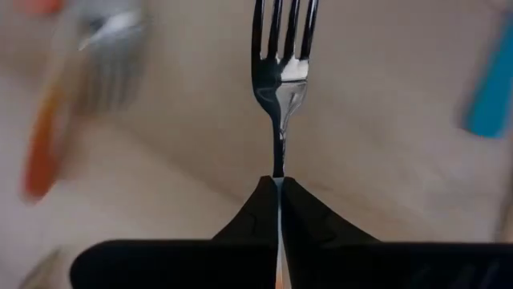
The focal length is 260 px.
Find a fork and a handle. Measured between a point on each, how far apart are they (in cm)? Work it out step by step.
Fork: pixel (278, 73), depth ≈ 9.9 cm
Handle: pixel (489, 113), depth ≈ 12.0 cm
Gap across the image ≈ 10.1 cm
Depth gap = 12.0 − 9.9 = 2.1 cm
Straight-line distance = √(gap across the image² + depth gap²) = √(10.1² + 2.1²) = 10.3 cm
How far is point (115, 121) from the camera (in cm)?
13.3
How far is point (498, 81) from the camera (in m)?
0.117
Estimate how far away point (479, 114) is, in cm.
12.1
